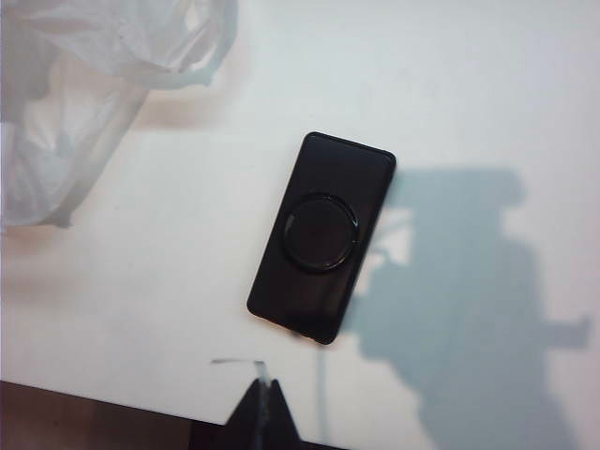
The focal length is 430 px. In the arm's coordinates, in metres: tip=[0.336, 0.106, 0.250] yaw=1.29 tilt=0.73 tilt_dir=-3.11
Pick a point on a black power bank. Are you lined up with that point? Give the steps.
Black power bank: at (340, 178)
Going straight down, the gripper lands at: (376, 317)
Error right in the image ≈ -0.022 m
Error up in the image ≈ 0.097 m
Image right, in the arm's axes = (cos(yaw), sin(yaw)) = (cos(1.29), sin(1.29)) = (0.277, 0.961)
Image up, in the arm's axes = (-sin(yaw), cos(yaw)) = (-0.961, 0.277)
Move = error right × image right + error up × image up = -0.022 × (0.277, 0.961) + 0.097 × (-0.961, 0.277) = (-0.099, 0.006) m
Target = tip + move = (0.336, 0.106) + (-0.099, 0.006) = (0.237, 0.112) m
Length of the move = √((-0.099)² + 0.006²) = 0.099 m
Lined up (within 0.02 m)? 0.099 ≥ 0.02, so no
